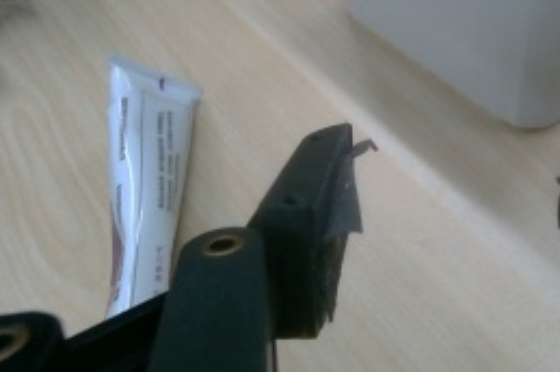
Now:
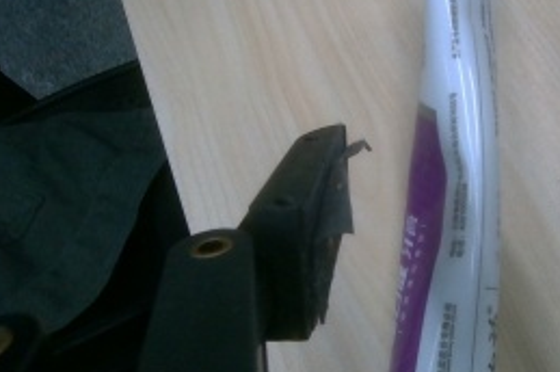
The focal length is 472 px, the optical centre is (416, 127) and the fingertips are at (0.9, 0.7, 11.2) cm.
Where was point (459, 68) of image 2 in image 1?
[128, 166]
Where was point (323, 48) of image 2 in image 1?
[63, 178]
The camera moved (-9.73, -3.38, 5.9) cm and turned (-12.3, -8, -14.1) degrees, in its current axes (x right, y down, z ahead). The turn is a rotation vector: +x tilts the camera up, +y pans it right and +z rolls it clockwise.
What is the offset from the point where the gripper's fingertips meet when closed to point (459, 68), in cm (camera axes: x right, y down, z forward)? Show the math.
Match in image 1: (128, 166)
Lens distortion: small
Without the rotation = (128, 166) rotated by (12.3, 8, 14.1) degrees = (218, 6)
Parallax in x = 218 − 459 = -241 px
Pixels from centre = 218 − 416 = -198 px
Depth = (focal length × move right − pixels from centre × move ahead) / parallax = (472 × (-9.73) − (-198) × 5.9) / (-241) = (-4592.56 − (-1168.2)) / (-241) = -3424.36 / (-241) = 14.2 cm
Right of the camera = (x − centre x) × depth / focal length = (459 − 416) × 14.2 / 472 = 1.3 cm
Down from the camera = (y − centre y) × depth / focal length = (68 − 127) × 14.2 / 472 = -1.8 cm
Offset = (right, down, depth) − fingertips = (1.3, -1.8, 14.2) − (0.9, 0.7, 11.2) = (0.4, -2.5, 3.0) cm
Would closing now pinch that exact spot? no
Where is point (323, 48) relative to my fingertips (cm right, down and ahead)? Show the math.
Match in image 1: (63, 178)
Lens distortion: small
Without the rotation = (63, 178) rotated by (12.3, 8, 14.1) degrees = (161, 3)
Parallax in x = 161 − 323 = -162 px
Pixels from centre = 161 − 416 = -255 px
Depth = (focal length × move right − pixels from centre × move ahead) / parallax = (472 × (-9.73) − (-255) × 5.9) / (-162) = (-4592.56 − (-1504.5)) / (-162) = -3088.06 / (-162) = 19.1 cm
Right of the camera = (x − centre x) × depth / focal length = (323 − 416) × 19.1 / 472 = -3.8 cm
Down from the camera = (y − centre y) × depth / focal length = (48 − 127) × 19.1 / 472 = -3.2 cm
Offset = (right, down, depth) − fingertips = (-3.8, -3.2, 19.1) − (0.9, 0.7, 11.2) = (-4.7, -3.9, 7.9) cm
Would closing now pinch that exact spot? no
